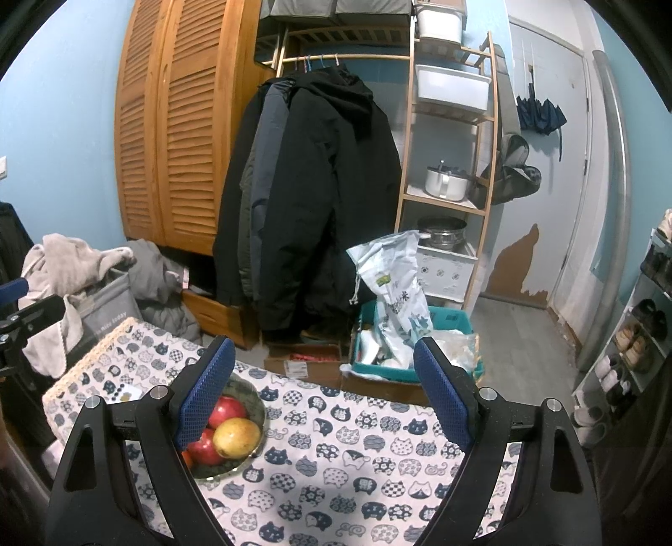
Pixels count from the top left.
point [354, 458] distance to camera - 36.2 cm
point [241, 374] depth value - 50.7 cm
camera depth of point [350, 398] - 46.3 cm
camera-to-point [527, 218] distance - 124.9 cm
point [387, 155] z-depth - 82.9 cm
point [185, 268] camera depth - 106.4 cm
